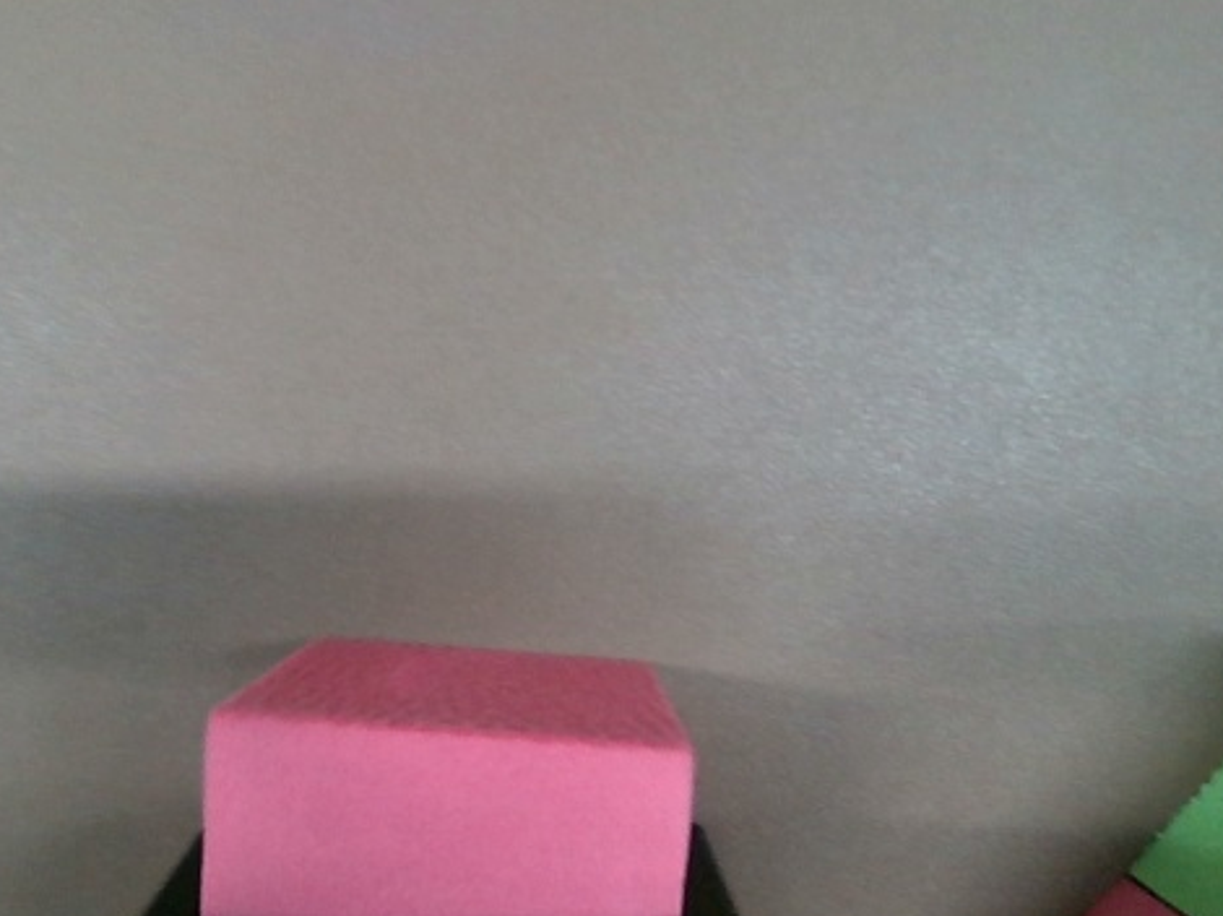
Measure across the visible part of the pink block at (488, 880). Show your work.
Actual size ≈ 5.8 cm
Edges: (204, 877), (680, 883)
Apparent size = √((680 − 204)² + (883 − 877)²) = 476 px
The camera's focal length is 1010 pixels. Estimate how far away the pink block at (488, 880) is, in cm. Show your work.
Depth = focal length × actual size / apparent size = 1010 × 5.8 / 476 = 12.3 cm
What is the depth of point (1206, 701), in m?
0.17
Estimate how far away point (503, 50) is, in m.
0.18
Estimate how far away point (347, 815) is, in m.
0.12
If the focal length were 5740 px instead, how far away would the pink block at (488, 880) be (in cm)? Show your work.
Depth = focal length × actual size / apparent size = 5740 × 5.8 / 476 = 69.9 cm
